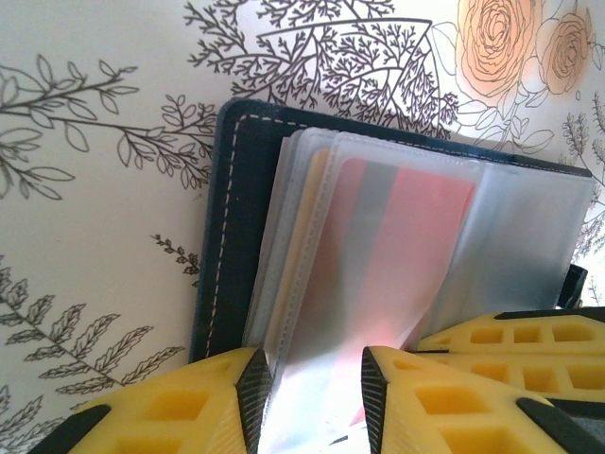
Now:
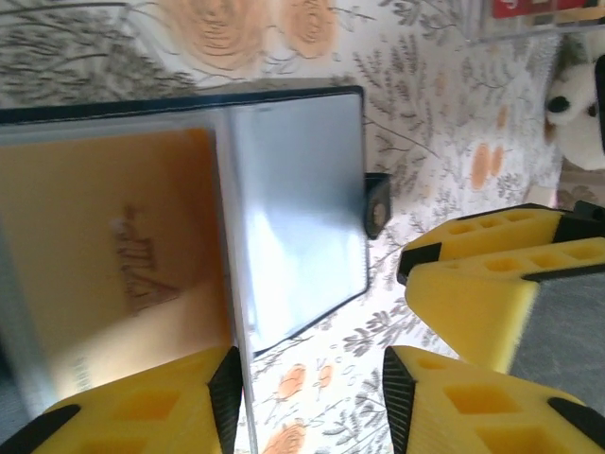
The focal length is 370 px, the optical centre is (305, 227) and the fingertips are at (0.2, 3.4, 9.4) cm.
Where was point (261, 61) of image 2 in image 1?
[515, 92]
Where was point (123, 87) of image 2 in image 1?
[405, 102]
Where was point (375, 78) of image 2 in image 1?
out of view
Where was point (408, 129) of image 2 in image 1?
out of view
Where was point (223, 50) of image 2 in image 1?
[489, 76]
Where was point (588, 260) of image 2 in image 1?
out of view
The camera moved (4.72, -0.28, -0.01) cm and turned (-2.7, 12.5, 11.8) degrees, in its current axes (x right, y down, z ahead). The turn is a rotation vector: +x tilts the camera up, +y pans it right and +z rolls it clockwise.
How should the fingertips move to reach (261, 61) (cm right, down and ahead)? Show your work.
In image 1: (515, 92)
Lens distortion: small
With the camera's turn undone = (515, 92) rotated by (2.7, -12.5, -11.8) degrees = (392, 54)
Shift in x = 392 - 261 = 131 px
Pixels from centre = 392 - 305 = 87 px
Depth = (focal length · move right - pixels from centre · move ahead) / shift = (370 · 4.72 - 87 · (-0.01)) / 131 = (1746.4 - (-0.87)) / 131 = 1747.27 / 131 = 13.3 cm
Right of the camera = (x - centre x) · depth / focal length = (261 - 305) · 13.3 / 370 = -1.6 cm
Down from the camera = (y - centre y) · depth / focal length = (61 - 227) · 13.3 / 370 = -6.0 cm
From the fingertips = (right, down, depth) - fingertips = (-1.6, -6.0, 13.3) - (0.2, 3.4, 9.4) = (-1.8, -9.4, 3.9) cm
Between the fingers? no
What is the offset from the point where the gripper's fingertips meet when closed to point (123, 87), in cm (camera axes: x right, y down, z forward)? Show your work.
In image 1: (405, 102)
Lens distortion: small
With the camera's turn undone = (405, 102) rotated by (2.7, -12.5, -11.8) degrees = (295, 76)
Shift in x = 295 - 123 = 172 px
Pixels from centre = 295 - 305 = -10 px
Depth = (focal length · move right - pixels from centre · move ahead) / shift = (370 · 4.72 - (-10) · (-0.01)) / 172 = (1746.4 - 0.1) / 172 = 1746.3 / 172 = 10.2 cm
Right of the camera = (x - centre x) · depth / focal length = (123 - 305) · 10.2 / 370 = -5.0 cm
Down from the camera = (y - centre y) · depth / focal length = (87 - 227) · 10.2 / 370 = -3.9 cm
From the fingertips = (right, down, depth) - fingertips = (-5.0, -3.9, 10.2) - (0.2, 3.4, 9.4) = (-5.2, -7.3, 0.8) cm
Between the fingers? no
